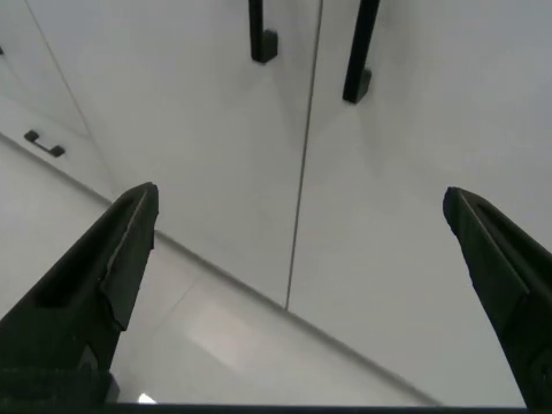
Depth reading at point column 120, row 68 in millimeters? 424 mm
Which one is more distant from the lens: point column 236, row 161 or point column 353, row 396? Point column 353, row 396
Tell me the distance between the camera and point column 173, row 116. Answer in millimeters. 429 mm
I need to know: is point column 485, row 52 over 400 mm from the camera? Return a boolean. False
What depth would a depth sensor at the camera report for point column 437, row 36 in millimeters? 224 mm
From where this photo was taken, how far away is point column 5, row 162 in millimeters? 1000 mm
